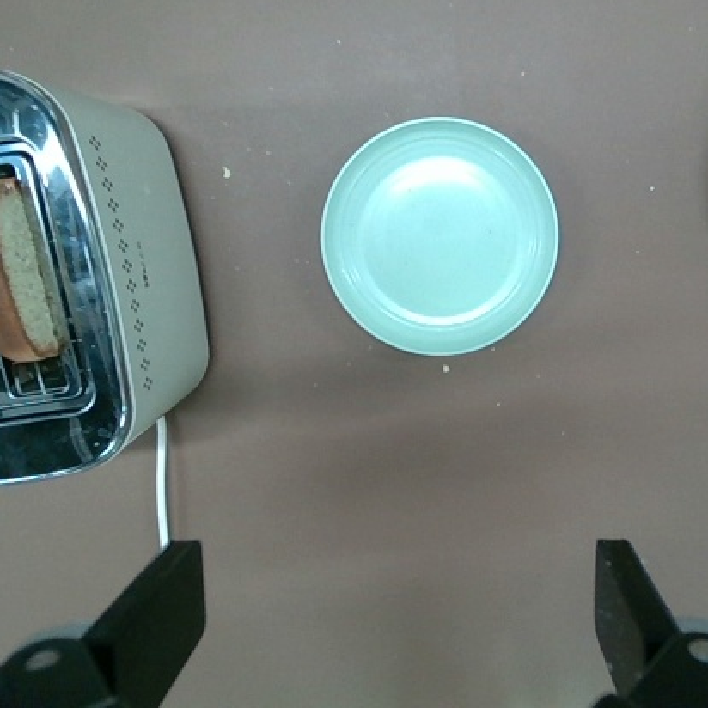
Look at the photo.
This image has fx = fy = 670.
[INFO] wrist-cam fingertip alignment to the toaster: Left by 206 mm / up by 125 mm.
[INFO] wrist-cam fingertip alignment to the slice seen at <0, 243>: Left by 227 mm / up by 77 mm.
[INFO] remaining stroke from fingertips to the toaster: 252 mm.
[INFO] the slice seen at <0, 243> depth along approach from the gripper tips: 196 mm.
